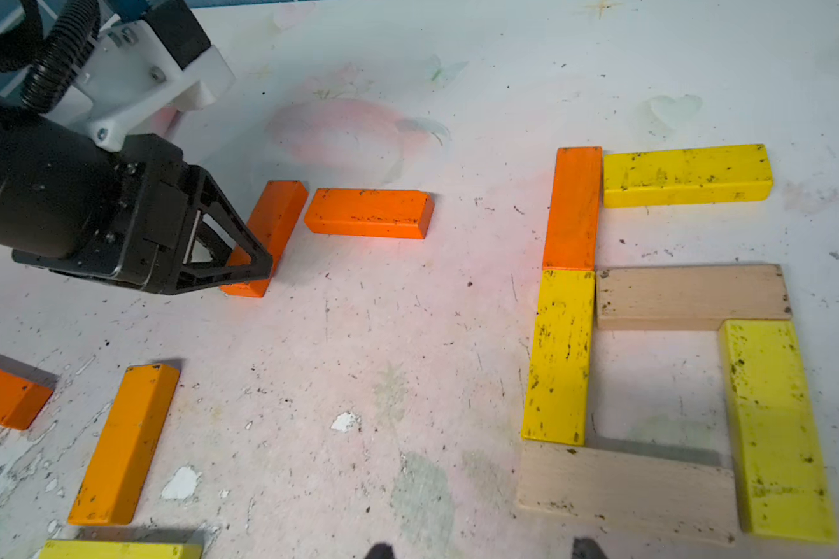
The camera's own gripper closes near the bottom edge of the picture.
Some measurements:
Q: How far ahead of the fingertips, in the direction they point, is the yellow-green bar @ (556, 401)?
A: 4.2 inches or so.
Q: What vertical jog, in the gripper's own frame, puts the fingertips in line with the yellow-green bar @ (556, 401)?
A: The TCP, moving up or down in the gripper's own frame to center on the yellow-green bar @ (556, 401), needs to go 1.7 inches down.
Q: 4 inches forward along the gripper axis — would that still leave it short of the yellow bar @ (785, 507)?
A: no
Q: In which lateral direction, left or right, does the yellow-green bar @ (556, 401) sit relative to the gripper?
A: Right.
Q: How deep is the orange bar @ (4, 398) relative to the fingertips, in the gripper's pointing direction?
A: Something like 6.7 inches.
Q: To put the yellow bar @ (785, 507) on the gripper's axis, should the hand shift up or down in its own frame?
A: In the gripper's own frame, the vertical direction toward the yellow bar @ (785, 507) is down.
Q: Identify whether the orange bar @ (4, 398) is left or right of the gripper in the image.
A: For the orange bar @ (4, 398), it's left.
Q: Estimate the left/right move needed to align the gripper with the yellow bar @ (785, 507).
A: 4.9 inches to the right to line up with the yellow bar @ (785, 507).
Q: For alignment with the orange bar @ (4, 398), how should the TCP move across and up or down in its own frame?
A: In the tool frame, pointing the fingers straight at the orange bar @ (4, 398) calls for a shift of 12.5 inches to the left and 3.5 inches down.
